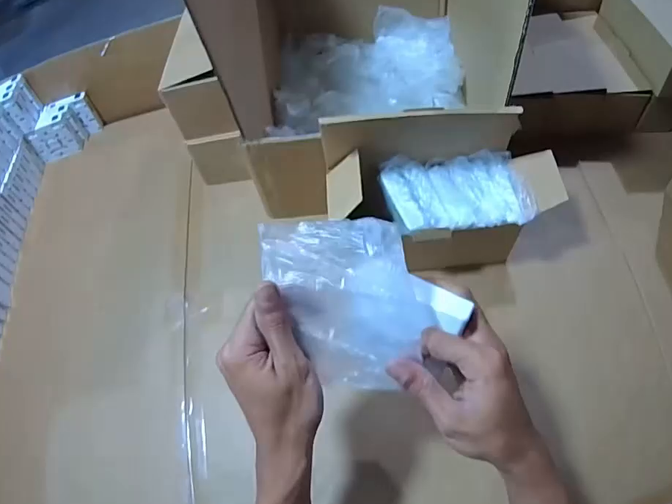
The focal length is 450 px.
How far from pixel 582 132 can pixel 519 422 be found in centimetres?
49.5

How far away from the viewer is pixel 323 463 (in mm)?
459

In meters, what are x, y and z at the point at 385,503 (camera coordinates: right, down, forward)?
(0.053, 0.271, 0.433)

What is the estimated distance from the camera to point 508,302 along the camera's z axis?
53.0 cm

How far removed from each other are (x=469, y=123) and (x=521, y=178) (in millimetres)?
90

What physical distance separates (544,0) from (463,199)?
450 mm

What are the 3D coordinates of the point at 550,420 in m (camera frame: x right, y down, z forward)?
(0.238, 0.186, 0.438)

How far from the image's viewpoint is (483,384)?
282 millimetres

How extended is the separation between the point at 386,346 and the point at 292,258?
0.091 metres

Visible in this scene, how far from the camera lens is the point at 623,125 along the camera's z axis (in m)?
0.604

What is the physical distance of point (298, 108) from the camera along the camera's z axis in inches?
24.51

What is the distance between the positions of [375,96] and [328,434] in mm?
436

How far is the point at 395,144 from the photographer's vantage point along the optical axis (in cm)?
49.4

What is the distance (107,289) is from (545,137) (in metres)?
0.666

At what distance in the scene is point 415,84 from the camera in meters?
0.587

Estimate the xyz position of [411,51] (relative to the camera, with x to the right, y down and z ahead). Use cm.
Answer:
(12.0, -32.5, 67.5)

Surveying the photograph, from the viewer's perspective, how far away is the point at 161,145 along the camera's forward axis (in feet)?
2.323

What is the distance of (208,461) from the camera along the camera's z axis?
0.463 metres
